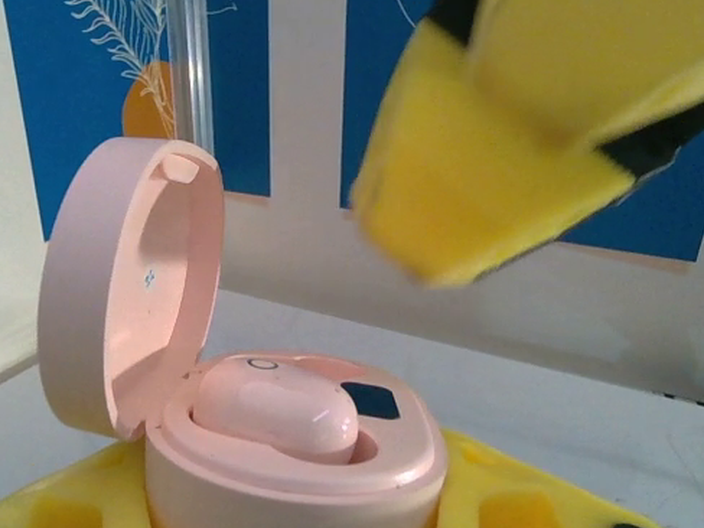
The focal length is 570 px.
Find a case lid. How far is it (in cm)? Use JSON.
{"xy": [107, 279], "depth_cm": 7.0}
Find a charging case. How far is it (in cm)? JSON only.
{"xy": [267, 525], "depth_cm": 6.2}
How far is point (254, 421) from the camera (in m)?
0.07
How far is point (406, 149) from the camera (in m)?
0.10
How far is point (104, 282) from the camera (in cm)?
7.0
